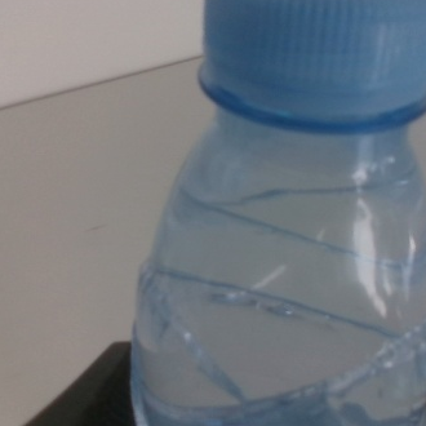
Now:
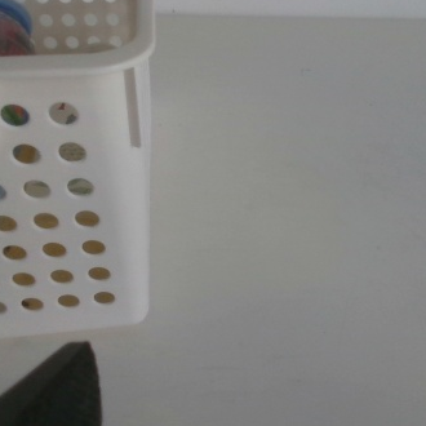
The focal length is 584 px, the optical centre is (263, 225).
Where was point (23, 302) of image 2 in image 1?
out of view
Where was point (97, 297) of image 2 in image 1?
out of view
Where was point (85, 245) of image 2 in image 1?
out of view
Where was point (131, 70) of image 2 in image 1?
out of view
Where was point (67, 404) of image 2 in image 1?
on the gripper
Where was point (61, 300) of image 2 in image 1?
out of view
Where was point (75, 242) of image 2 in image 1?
out of view
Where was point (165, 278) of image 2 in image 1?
out of view
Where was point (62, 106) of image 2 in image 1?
out of view
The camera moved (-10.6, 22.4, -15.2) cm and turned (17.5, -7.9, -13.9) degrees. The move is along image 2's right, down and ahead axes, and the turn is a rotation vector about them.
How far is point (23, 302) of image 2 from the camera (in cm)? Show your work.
Match in image 1: out of view, so can't triangulate
Depth: about 26.3 cm
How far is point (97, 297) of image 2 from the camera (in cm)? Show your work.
Match in image 1: out of view, so can't triangulate
Depth: about 26.9 cm
